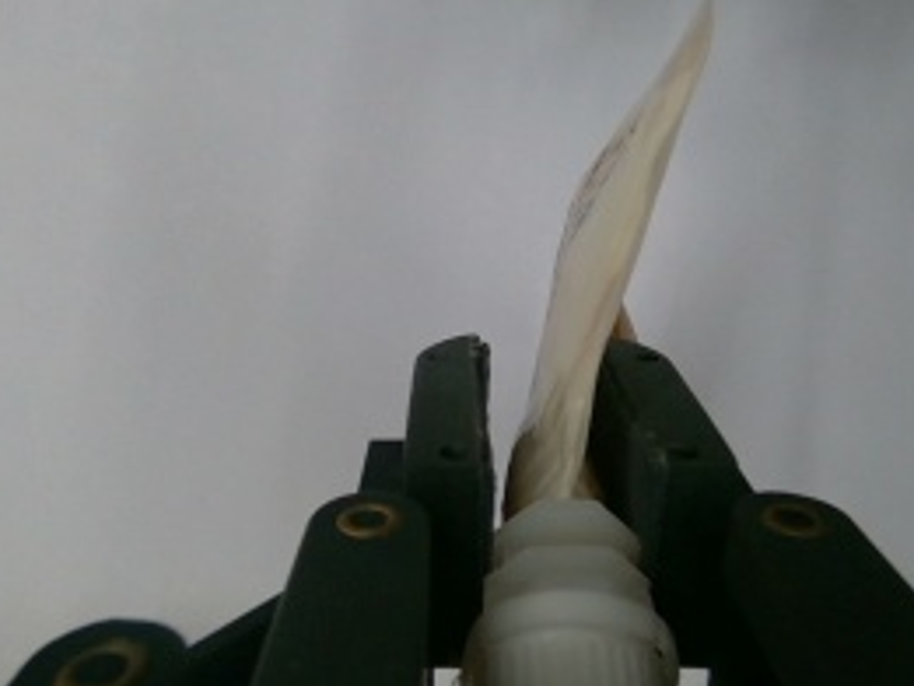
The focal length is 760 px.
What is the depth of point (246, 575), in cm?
30.2
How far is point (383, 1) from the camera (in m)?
0.31
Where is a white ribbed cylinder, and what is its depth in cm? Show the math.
Pixel: (569, 659)
Edges: (471, 638), (670, 638)
Size in the image = 670 - 471 = 199 px
True size ≈ 1.9 cm
Distance from the camera = focal length × true size / size in the image = 760 × 1.9 / 199 = 7.3 cm
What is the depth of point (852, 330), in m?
0.25
